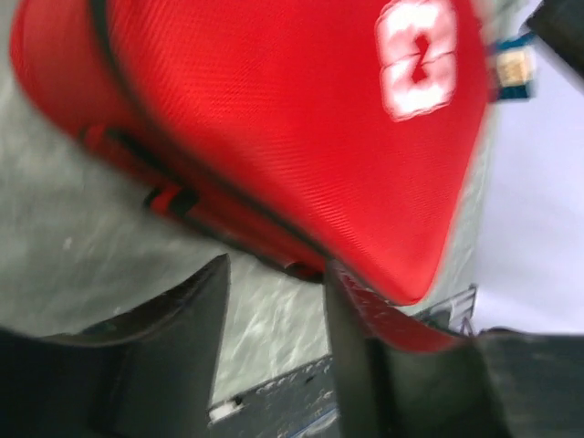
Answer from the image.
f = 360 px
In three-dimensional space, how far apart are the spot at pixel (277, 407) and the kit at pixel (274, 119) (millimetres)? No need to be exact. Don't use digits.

Two hundred sixty-seven millimetres

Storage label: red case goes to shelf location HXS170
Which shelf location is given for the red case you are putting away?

HXS170

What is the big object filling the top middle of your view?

It is a red fabric case with a white marking on it.

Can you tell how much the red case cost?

No, I can't tell its price from the photo.

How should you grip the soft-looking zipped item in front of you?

Gently, by its edge, without snagging the zip.

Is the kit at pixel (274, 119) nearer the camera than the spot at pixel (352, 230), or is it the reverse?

The kit at pixel (274, 119)

